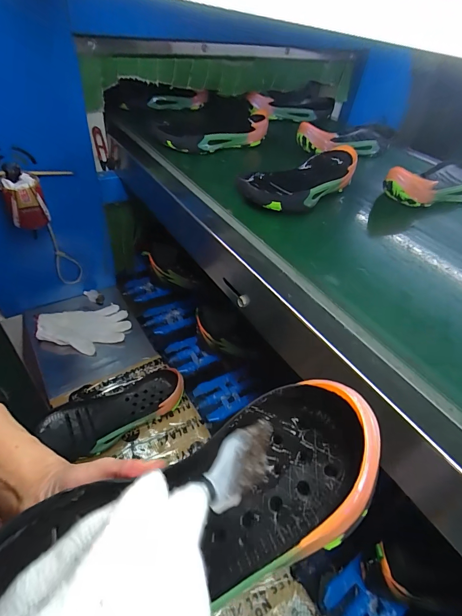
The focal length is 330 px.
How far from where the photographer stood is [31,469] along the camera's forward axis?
0.275 metres

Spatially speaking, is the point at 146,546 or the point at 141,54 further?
the point at 141,54

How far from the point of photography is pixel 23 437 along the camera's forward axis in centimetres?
29.4

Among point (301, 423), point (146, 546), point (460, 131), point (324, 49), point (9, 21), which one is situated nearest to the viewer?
point (146, 546)

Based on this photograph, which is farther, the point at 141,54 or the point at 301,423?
the point at 141,54

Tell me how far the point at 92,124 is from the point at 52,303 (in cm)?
43.7

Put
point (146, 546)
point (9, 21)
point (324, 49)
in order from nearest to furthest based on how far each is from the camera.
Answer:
point (146, 546) < point (9, 21) < point (324, 49)

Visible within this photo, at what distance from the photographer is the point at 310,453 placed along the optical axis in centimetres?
20.9

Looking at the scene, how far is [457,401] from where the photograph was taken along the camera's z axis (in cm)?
31.2

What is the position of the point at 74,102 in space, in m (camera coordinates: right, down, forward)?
(-0.319, -0.418, 0.671)

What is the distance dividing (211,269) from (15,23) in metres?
0.612

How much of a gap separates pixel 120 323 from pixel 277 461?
2.210 ft

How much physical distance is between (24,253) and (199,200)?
467mm

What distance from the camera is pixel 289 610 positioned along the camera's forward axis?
470 mm

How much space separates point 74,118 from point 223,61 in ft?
1.143

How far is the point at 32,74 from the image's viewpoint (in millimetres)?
681

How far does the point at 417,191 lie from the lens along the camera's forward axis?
0.585 meters

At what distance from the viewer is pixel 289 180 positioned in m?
0.585

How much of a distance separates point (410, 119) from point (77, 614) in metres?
1.620

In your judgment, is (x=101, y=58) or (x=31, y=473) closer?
(x=31, y=473)

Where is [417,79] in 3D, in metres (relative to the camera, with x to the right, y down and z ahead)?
(0.610, -0.748, 1.075)

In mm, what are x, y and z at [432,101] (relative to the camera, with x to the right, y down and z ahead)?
(714, -732, 1166)

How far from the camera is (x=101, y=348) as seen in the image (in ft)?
2.533
